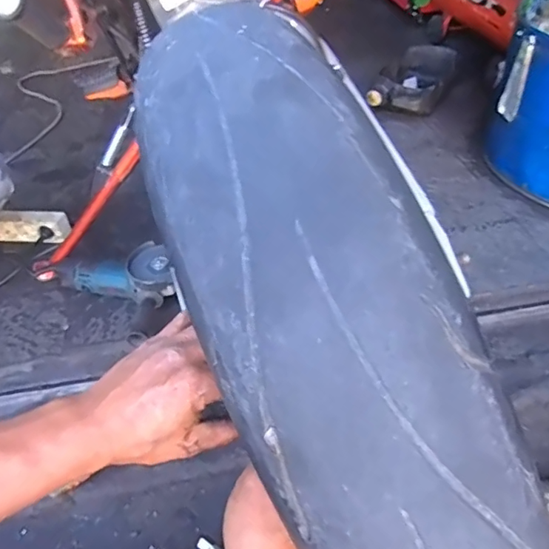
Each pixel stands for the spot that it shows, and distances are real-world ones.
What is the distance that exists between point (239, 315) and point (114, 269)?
0.727 m

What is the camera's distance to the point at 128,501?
693mm

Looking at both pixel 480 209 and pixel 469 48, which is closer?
pixel 480 209

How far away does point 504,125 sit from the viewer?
1101mm

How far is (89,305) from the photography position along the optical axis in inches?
35.35

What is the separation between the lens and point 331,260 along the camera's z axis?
0.733 ft

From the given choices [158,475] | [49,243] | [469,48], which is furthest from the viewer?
[469,48]

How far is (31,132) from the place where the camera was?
140.7 cm

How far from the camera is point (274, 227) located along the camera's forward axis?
231 mm

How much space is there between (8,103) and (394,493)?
5.628 feet

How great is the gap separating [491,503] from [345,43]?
2294 millimetres

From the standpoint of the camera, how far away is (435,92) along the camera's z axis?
1.339 meters

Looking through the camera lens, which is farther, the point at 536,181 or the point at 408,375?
the point at 536,181

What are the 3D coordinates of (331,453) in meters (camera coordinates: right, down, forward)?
(0.025, 0.079, 0.221)

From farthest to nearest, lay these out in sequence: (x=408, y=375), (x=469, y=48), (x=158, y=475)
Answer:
1. (x=469, y=48)
2. (x=158, y=475)
3. (x=408, y=375)

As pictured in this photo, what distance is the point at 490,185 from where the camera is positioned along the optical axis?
1110mm

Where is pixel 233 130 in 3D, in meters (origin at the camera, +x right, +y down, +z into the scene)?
(-0.021, -0.072, 0.252)

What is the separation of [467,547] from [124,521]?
1.894 ft

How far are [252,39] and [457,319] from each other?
192 mm

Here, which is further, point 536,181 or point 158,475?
point 536,181

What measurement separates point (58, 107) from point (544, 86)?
4.231ft

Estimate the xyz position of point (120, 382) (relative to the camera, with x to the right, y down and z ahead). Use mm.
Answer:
(-113, 79, 365)

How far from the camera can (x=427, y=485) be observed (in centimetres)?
22.1
